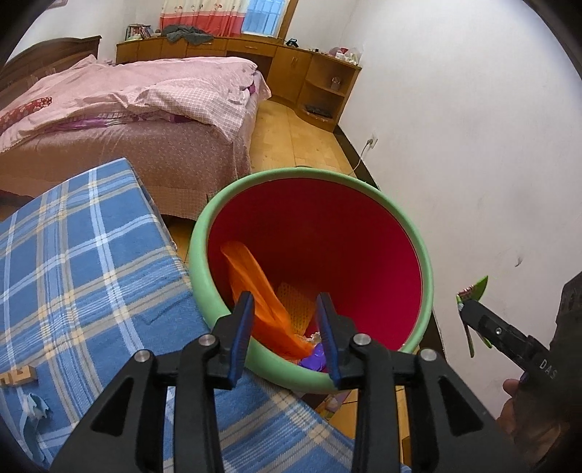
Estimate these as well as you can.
Is the separation between the surface at x=296, y=66 and the camera under 120 centimeters? (Y/N)
N
Estimate the distance that separates the surface at x=195, y=366 and the surface at x=322, y=184. Measure in cm. Tell me briefly.
They're about 26 centimeters apart.
Tell me which of the surface at x=234, y=162 and the surface at x=339, y=153 sits nearer to the lens. Tell me briefly.
The surface at x=234, y=162 is in front.
Depth reading at the surface at x=195, y=366, in cm? Tell me briefly.
6 centimeters or so.
